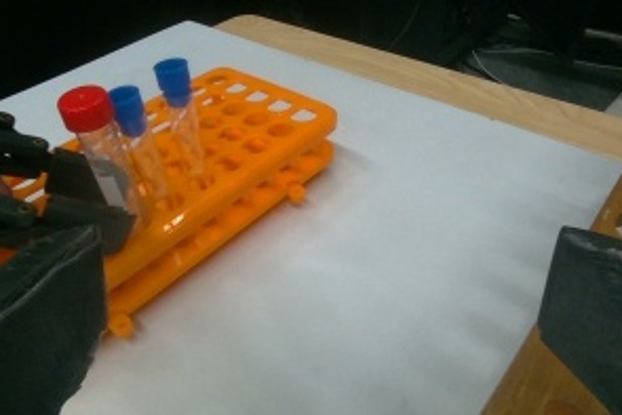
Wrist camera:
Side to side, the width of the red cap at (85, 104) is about 2.0 cm.
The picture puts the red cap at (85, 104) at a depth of 18.3 cm.
